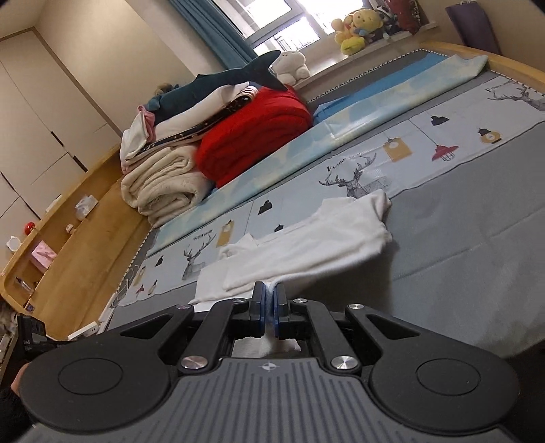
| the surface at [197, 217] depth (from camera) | 117 centimeters. |
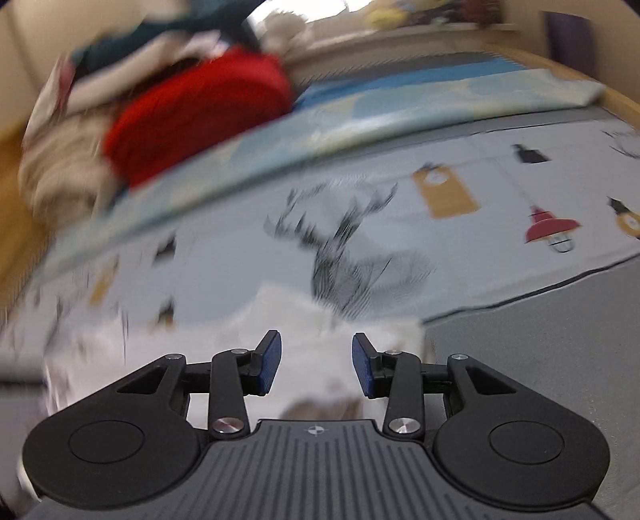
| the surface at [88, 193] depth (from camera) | 76 centimeters. |
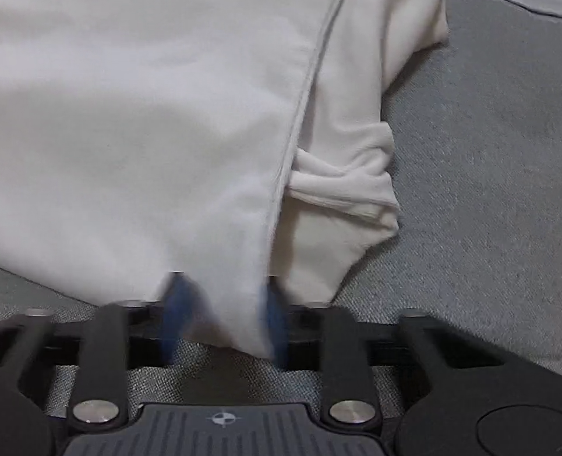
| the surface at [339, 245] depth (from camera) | 16 centimeters. |
